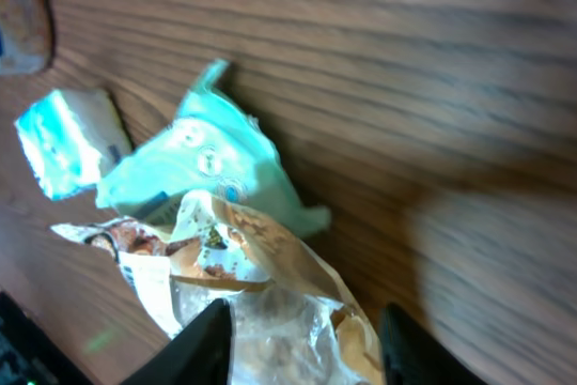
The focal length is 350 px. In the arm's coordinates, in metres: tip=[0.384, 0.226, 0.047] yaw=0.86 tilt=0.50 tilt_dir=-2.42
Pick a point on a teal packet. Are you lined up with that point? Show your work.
Teal packet: pixel (212, 154)
Going straight down, the gripper lands at: (378, 238)
Gap right in the picture ~ -0.062 m
Gap up in the picture ~ 0.031 m
Picture right, in the arm's axes = (cos(yaw), sin(yaw)) = (cos(0.86), sin(0.86)) = (0.652, 0.758)
Picture up, in the arm's axes = (-sin(yaw), cos(yaw)) = (-0.758, 0.652)
Move = gap right * picture right + gap up * picture up = -0.062 * (0.652, 0.758) + 0.031 * (-0.758, 0.652) = (-0.064, -0.027) m
Target = tip + move = (0.384, 0.226) + (-0.064, -0.027) = (0.320, 0.199) m
Distance to move = sqrt((-0.064)**2 + (-0.027)**2) = 0.069 m
Lined up (within 0.02 m)? 0.069 >= 0.02, so no
